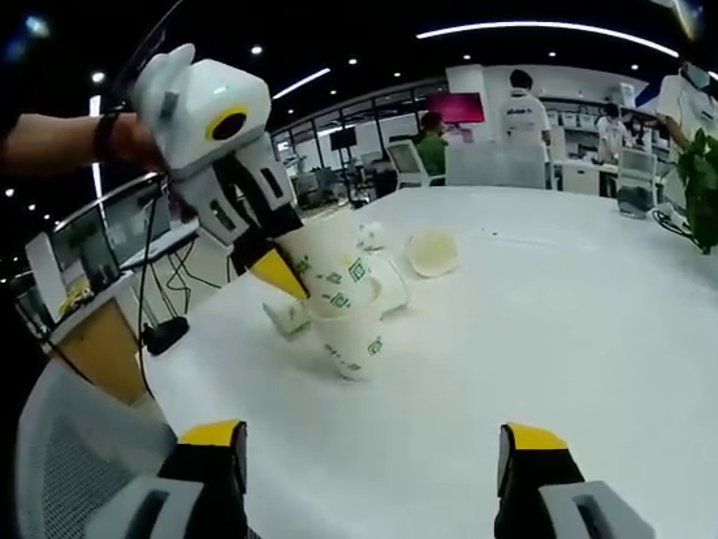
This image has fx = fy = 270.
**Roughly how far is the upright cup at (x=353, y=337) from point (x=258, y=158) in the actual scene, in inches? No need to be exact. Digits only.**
7

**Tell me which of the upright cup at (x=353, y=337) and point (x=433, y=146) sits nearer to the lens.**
upright cup at (x=353, y=337)

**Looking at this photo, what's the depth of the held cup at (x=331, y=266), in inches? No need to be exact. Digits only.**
8

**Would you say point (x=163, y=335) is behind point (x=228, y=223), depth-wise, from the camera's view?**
Yes.

